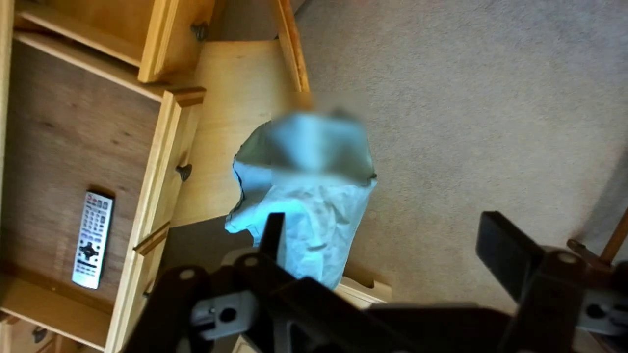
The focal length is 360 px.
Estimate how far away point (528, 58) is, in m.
1.064
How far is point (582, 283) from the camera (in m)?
0.100
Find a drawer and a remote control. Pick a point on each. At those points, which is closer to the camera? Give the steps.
Drawer: at (164, 18), depth ~ 47.9 cm
Remote control: at (99, 202), depth ~ 65.4 cm
Comparison: 47.9 < 65.4
Closer to the camera: drawer
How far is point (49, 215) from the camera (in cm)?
68.3
